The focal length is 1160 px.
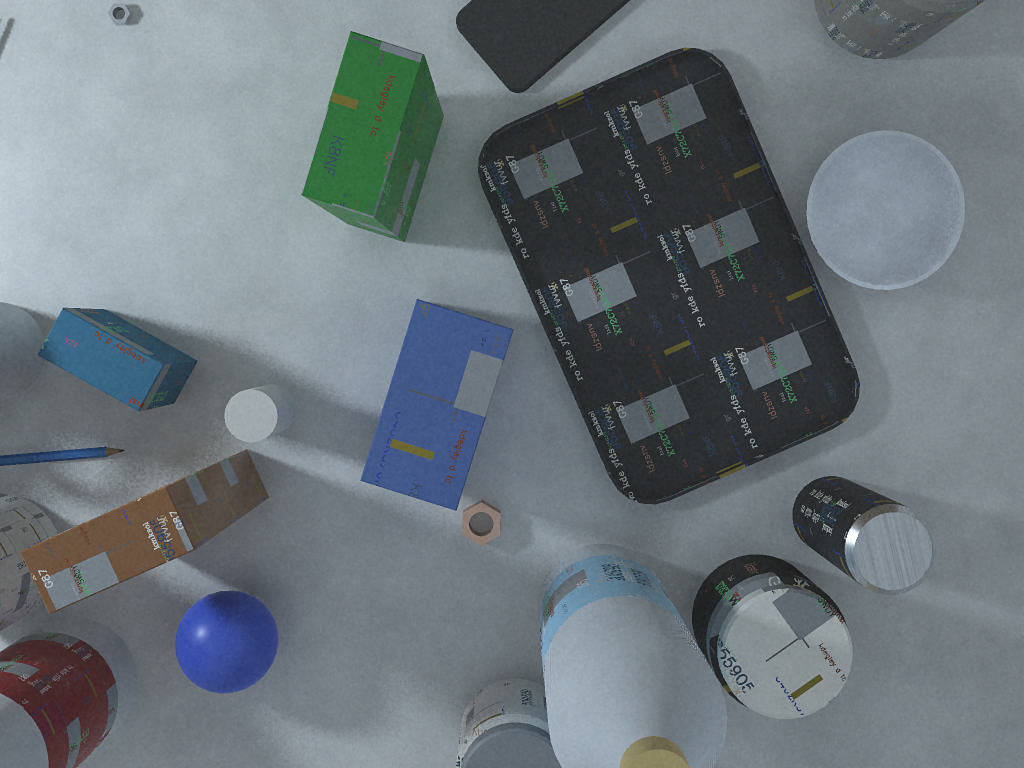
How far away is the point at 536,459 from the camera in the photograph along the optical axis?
2.614 feet

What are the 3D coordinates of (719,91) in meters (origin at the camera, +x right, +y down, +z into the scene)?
(0.140, -0.197, 0.781)

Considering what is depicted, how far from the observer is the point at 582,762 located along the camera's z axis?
1.790 feet

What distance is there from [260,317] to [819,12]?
1.402 ft

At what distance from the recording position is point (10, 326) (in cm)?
74.6

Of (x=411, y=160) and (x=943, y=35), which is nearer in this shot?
(x=411, y=160)

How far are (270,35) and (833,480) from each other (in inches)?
18.96

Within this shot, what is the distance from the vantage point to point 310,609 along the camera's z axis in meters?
0.802

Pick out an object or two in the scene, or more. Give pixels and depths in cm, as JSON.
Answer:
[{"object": "box", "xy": [436, 404], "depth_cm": 71.9}]

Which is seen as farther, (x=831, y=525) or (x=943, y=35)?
(x=943, y=35)

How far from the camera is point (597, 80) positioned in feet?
2.572

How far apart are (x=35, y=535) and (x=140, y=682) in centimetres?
12.9

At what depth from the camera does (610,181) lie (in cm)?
78.4

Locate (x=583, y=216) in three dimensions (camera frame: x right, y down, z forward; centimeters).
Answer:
(4.8, -11.3, 78.5)

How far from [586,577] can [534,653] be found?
12.3 cm

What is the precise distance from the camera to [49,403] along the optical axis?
0.794 metres

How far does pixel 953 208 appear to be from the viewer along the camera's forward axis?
76.3cm

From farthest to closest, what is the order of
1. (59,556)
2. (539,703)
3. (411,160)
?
(539,703)
(411,160)
(59,556)
